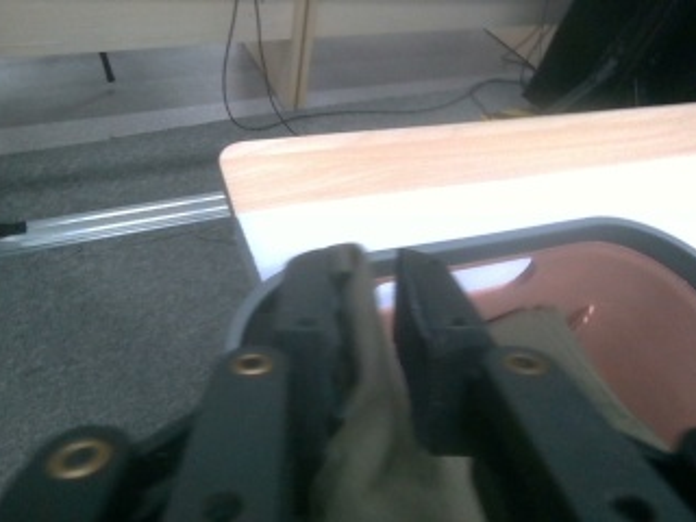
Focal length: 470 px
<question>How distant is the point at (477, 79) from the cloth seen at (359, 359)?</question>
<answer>79.2 inches.</answer>
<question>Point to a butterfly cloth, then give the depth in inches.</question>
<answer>Butterfly cloth not visible.</answer>
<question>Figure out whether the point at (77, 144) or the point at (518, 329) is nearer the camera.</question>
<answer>The point at (518, 329).</answer>
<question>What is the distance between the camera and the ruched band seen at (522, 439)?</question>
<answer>No ruched band in view.</answer>
